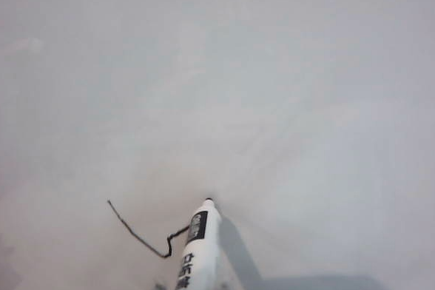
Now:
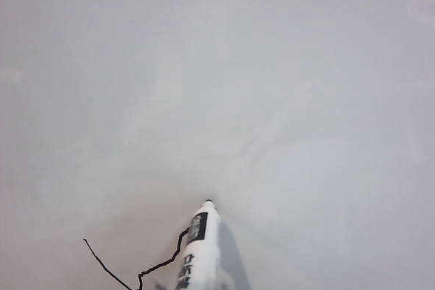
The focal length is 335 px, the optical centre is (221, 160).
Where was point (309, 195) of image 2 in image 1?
[364, 132]
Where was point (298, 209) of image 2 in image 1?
[349, 151]
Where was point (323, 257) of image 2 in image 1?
[380, 207]
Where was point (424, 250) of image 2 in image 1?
out of view
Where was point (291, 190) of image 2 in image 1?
[340, 128]
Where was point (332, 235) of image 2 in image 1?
[392, 180]
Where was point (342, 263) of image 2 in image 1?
[404, 214]
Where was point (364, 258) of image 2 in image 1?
[433, 207]
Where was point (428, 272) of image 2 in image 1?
out of view
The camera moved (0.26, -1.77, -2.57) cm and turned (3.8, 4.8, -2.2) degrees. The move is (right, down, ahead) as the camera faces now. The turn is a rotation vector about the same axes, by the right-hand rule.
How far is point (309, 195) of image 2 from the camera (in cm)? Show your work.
Match in image 1: (364, 132)
Lens distortion: small
With the camera's turn undone = (364, 132) rotated by (-3.8, -4.8, 2.2) degrees = (332, 160)
Shift in y = 160 - 195 = -35 px
Pixels from centre = 160 - 160 = 0 px
Depth = (focal length × move down - pixels from centre × move ahead) / shift = (335 × (-1.77) - 0 × (-2.57)) / (-35) = (-592.95 - 0) / (-35) = -592.95 / (-35) = 16.9 cm
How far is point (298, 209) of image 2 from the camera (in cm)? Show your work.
Match in image 1: (349, 151)
Lens distortion: small
With the camera's turn undone = (349, 151) rotated by (-3.8, -4.8, 2.2) degrees = (318, 177)
Shift in y = 177 - 209 = -32 px
Pixels from centre = 177 - 160 = 17 px
Depth = (focal length × move down - pixels from centre × move ahead) / shift = (335 × (-1.77) - 17 × (-2.57)) / (-32) = (-592.95 - (-43.69)) / (-32) = -549.26 / (-32) = 17.2 cm
